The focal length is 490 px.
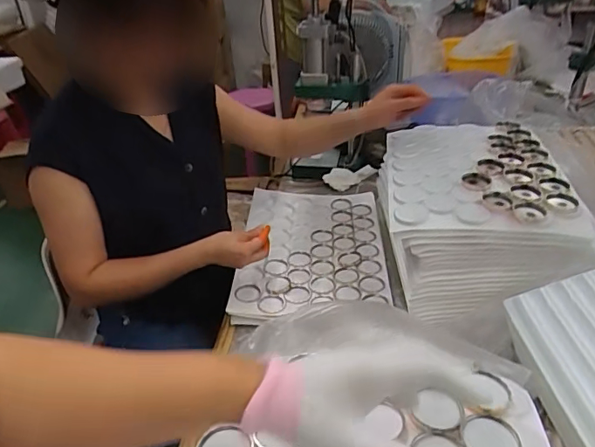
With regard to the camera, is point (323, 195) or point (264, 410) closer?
point (264, 410)

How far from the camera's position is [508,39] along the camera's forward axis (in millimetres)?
1927

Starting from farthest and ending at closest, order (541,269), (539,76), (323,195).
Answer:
1. (539,76)
2. (323,195)
3. (541,269)

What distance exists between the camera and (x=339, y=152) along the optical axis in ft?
4.703

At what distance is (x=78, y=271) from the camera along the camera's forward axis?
92.2 centimetres

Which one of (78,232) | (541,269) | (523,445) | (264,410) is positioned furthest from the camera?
(78,232)

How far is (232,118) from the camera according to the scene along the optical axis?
1.076m

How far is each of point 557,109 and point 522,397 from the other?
1.231m

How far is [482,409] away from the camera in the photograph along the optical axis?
0.444 m

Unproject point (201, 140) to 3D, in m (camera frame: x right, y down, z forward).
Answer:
(-0.178, -0.153, 0.914)

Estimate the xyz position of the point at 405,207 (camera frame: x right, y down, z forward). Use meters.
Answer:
(0.178, -0.027, 0.810)

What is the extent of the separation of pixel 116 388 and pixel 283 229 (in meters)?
0.856

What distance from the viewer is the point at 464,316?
0.819 m

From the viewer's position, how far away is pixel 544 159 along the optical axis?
892 millimetres

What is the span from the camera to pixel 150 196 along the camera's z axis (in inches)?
41.23

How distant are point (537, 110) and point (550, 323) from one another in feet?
3.218

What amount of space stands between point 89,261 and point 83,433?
63.9cm

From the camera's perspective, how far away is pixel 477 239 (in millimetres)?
757

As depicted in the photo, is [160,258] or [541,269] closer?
[541,269]

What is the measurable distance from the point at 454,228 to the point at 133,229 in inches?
28.02

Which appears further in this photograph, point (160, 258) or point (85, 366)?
point (160, 258)

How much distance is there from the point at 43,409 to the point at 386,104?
826 mm

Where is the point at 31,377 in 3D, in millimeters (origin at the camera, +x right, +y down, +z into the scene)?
(-172, 100, 318)
